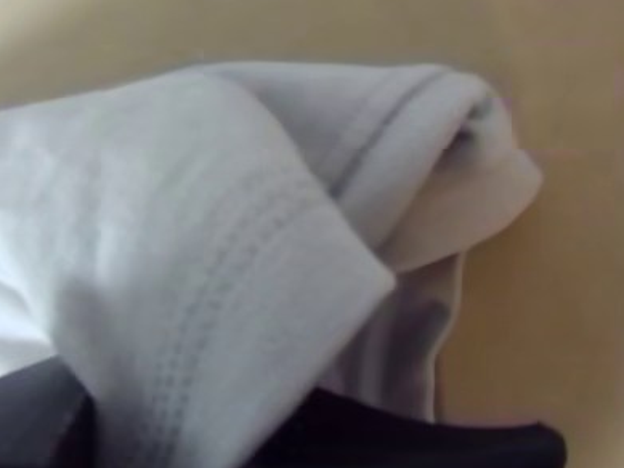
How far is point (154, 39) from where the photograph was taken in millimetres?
186

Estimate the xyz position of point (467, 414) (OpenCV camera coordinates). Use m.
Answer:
(0.047, 0.050, 0.148)

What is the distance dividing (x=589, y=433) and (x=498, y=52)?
0.107m

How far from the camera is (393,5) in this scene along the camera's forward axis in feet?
0.503

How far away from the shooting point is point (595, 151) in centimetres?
13.4

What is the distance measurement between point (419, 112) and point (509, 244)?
47 mm

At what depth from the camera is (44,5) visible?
0.209 m

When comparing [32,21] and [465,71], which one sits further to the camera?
[32,21]

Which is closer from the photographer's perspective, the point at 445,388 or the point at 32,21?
the point at 445,388

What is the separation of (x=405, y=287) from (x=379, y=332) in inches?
0.51

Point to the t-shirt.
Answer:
(186, 242)

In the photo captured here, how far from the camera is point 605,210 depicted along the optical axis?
0.437 ft

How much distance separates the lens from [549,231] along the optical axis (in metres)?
0.139

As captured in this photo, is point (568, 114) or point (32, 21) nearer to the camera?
point (568, 114)

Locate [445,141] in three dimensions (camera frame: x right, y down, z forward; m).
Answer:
(0.030, -0.020, 0.120)

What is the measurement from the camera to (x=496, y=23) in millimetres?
142

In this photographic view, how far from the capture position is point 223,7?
0.175 m

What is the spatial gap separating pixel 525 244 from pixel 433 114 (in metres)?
0.048
